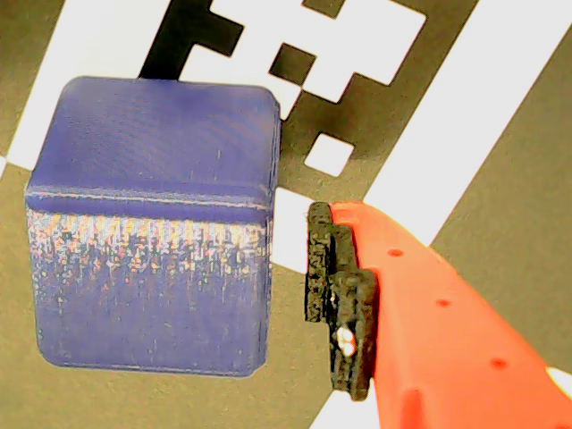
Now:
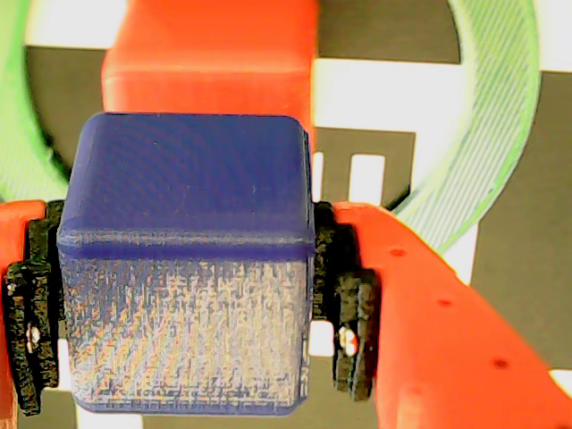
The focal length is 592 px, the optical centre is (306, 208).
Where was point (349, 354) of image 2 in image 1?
moved
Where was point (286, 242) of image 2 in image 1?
moved
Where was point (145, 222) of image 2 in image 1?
moved
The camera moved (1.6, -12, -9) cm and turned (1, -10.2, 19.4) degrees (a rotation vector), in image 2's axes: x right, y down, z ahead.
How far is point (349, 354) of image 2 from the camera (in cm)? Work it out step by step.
Match in image 1: it moved, so can't triangulate
Depth by eye ≈ 10.5 cm
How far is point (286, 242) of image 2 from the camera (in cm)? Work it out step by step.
Match in image 1: it moved, so can't triangulate
Depth by eye ≈ 10.5 cm
